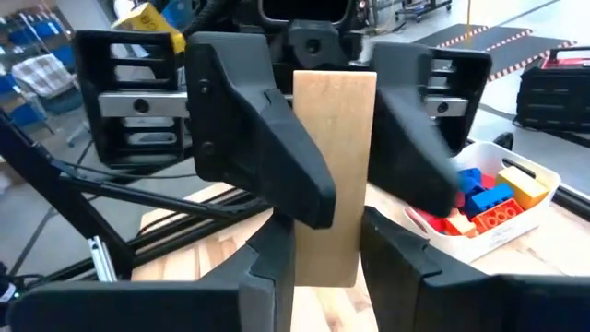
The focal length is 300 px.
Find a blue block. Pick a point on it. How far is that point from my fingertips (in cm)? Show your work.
Where the fingertips would meet: pixel (328, 219), depth: about 10.9 cm
Blue block: pixel (480, 202), depth: about 43.3 cm
Ahead = object depth - fingertip depth = 43.3 - 10.9 = 32.4 cm
Right of the fingertips: about 25.4 cm
Down from the fingertips: about 3.1 cm
Total distance = sqrt(ahead^2 + right^2 + down^2) = sqrt(32.4^2 + 25.4^2 + 3.1^2) = 41.3 cm
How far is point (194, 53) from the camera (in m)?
0.108
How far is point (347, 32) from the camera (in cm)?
15.2
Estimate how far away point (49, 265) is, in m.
2.134
